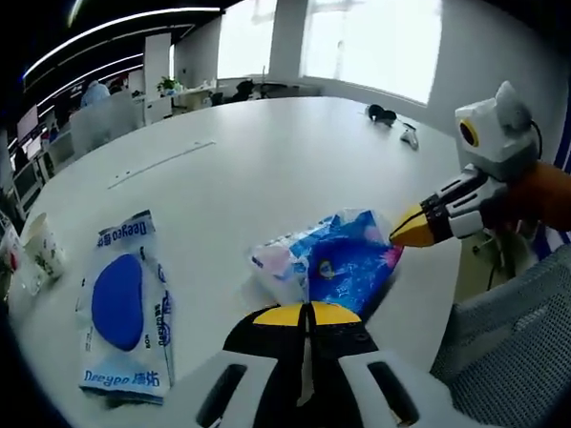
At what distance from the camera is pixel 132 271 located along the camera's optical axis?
167mm

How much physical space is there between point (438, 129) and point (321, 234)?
2124 mm

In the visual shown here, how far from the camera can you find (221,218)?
254 millimetres

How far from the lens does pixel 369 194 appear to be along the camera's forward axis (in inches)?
12.29

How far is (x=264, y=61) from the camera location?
2610 mm

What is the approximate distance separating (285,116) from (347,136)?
281 mm

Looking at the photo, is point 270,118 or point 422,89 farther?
point 422,89

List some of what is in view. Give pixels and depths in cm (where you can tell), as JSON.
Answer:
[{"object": "white table", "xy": [262, 165], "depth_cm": 37.5}, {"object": "blue tissue pack", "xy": [336, 266], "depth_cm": 16.5}, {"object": "grey chair", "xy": [519, 336]}, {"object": "paper cup", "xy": [40, 248]}]

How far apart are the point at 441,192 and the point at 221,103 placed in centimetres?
269.6

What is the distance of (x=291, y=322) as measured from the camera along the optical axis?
84 millimetres

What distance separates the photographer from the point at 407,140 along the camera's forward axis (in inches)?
24.79

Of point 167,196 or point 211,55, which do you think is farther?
point 211,55

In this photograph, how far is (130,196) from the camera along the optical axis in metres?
0.287

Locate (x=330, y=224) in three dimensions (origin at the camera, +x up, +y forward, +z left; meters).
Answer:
(-0.010, 0.186, -0.042)

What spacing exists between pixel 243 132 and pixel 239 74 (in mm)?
3583

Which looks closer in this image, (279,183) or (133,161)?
(279,183)

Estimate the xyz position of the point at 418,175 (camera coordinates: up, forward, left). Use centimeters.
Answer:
(9.3, 39.7, -31.2)

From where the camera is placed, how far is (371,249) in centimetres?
18.1
